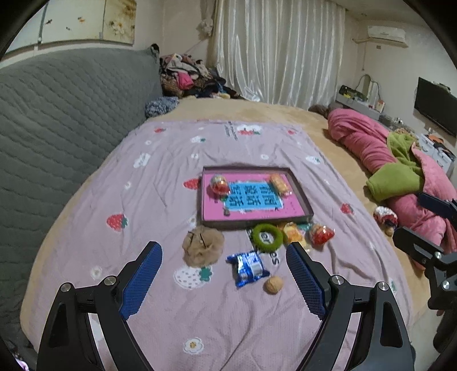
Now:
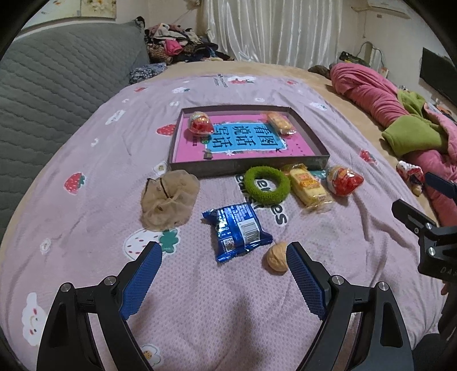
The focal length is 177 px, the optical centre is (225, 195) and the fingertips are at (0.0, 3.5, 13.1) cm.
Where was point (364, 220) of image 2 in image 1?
[333, 261]
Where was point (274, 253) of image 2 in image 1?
[270, 282]
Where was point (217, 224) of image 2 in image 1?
[237, 265]
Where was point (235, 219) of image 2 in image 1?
[248, 262]
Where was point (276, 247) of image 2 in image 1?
[271, 278]
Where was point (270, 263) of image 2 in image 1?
[268, 288]
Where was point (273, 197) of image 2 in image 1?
[271, 247]
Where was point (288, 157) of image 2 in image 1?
[283, 217]
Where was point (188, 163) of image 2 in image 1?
[215, 221]
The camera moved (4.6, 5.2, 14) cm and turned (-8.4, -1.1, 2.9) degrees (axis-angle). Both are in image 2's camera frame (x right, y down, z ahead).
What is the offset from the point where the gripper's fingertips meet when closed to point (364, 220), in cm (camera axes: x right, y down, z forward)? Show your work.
In image 1: (333, 261)
Lens distortion: too large to triangulate
Depth by eye ≈ 22.3 cm
Right of the camera ≈ 22.9 cm
Down from the camera ≈ 4.0 cm
Offset = (right, down, depth) - fingertips = (22.9, 4.0, 22.3) - (0.0, 3.5, 13.1) = (22.9, 0.5, 9.2) cm
Would closing now pinch that exact spot? no
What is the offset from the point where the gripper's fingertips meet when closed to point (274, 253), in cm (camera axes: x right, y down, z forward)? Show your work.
In image 1: (270, 282)
Lens distortion: too large to triangulate
Depth by eye ≈ 18.3 cm
Right of the camera ≈ 5.4 cm
Down from the camera ≈ 6.4 cm
Offset = (right, down, depth) - fingertips = (5.4, 6.4, 18.3) - (0.0, 3.5, 13.1) = (5.4, 2.9, 5.2) cm
Would closing now pinch that exact spot? no
